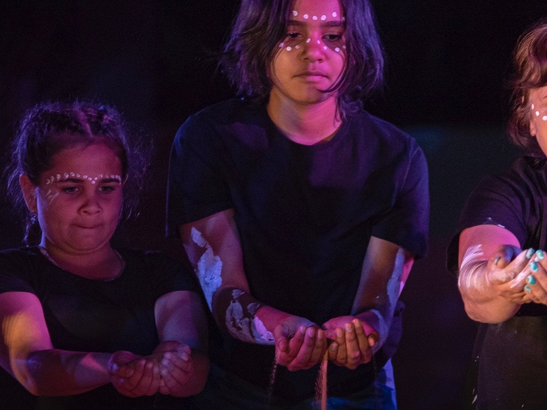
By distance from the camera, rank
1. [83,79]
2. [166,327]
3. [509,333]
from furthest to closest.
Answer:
[83,79]
[166,327]
[509,333]

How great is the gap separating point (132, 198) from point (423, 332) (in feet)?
3.92

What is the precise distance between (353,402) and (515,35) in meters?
1.43

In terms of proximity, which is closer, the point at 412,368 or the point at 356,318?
the point at 356,318

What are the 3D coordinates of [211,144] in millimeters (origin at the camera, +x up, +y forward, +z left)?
(157, 4382, 161)

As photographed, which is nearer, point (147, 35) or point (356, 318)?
point (356, 318)

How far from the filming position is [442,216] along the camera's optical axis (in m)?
5.29

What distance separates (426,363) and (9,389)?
167 centimetres

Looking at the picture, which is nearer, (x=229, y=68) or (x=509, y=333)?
(x=509, y=333)

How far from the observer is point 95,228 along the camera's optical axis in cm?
436

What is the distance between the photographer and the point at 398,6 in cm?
523

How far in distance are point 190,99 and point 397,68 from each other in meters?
0.65

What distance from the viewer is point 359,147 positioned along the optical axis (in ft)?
14.5

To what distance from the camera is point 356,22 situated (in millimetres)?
4385

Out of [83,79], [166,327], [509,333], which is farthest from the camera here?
[83,79]

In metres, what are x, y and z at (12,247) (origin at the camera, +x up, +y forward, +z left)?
(-0.12, 4.95, 0.76)

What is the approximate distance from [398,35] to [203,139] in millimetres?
1071

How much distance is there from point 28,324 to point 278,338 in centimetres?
65

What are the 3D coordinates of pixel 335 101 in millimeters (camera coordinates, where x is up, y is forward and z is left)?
(271, 4439, -162)

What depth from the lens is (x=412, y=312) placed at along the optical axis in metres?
5.35

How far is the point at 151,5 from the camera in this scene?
17.1 ft

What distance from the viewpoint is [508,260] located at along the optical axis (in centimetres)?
304

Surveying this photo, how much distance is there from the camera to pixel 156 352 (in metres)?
4.09
